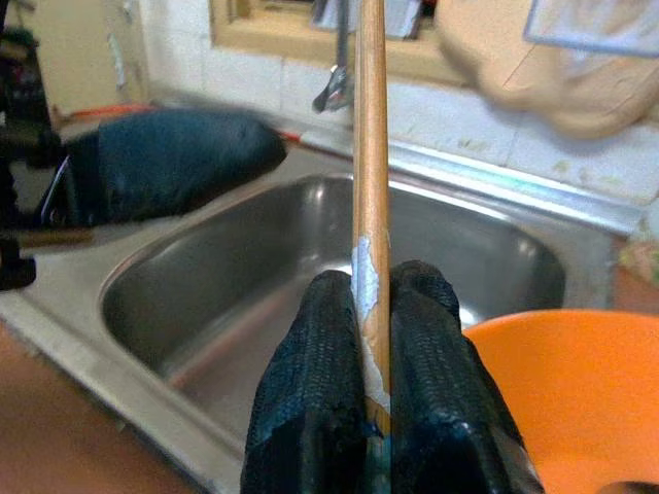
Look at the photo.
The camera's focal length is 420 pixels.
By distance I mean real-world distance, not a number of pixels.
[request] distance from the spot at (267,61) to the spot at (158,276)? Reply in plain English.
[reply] A straight line from the spot at (267,61) to the spot at (158,276) would be 17.3in long.
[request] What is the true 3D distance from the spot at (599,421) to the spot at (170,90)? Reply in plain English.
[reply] The 3D distance between the spot at (599,421) and the spot at (170,90) comes to 34.4in.
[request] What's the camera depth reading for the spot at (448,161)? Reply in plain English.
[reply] The estimated depth of the spot at (448,161) from the camera is 21.7in.
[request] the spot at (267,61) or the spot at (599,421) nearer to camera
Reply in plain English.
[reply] Comparing the spot at (267,61) with the spot at (599,421), the nearer to the camera is the spot at (599,421).
